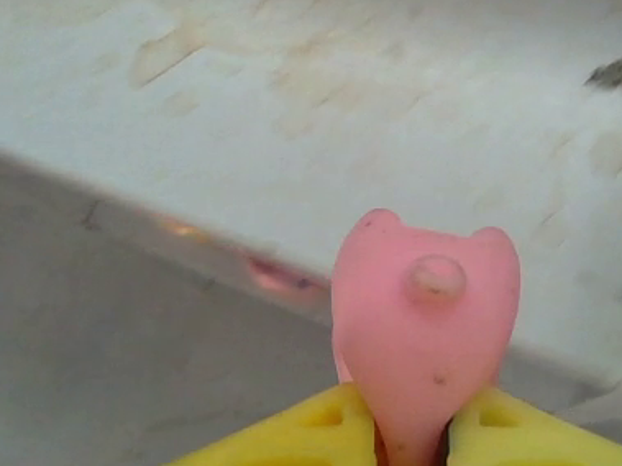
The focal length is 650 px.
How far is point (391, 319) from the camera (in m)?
0.081
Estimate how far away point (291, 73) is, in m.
0.193
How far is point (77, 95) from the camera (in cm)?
20.0
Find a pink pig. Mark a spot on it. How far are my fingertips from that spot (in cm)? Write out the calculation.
Where the fingertips would meet: pixel (409, 419), depth: about 9.3 cm
Pink pig: pixel (424, 301), depth: about 8.0 cm
Ahead = object depth - fingertip depth = 8.0 - 9.3 = -1.3 cm
Right of the fingertips: about 0.2 cm
Down from the fingertips: about -2.0 cm
Total distance = sqrt(ahead^2 + right^2 + down^2) = sqrt((-1.3)^2 + 0.2^2 + (-2.0)^2) = 2.4 cm
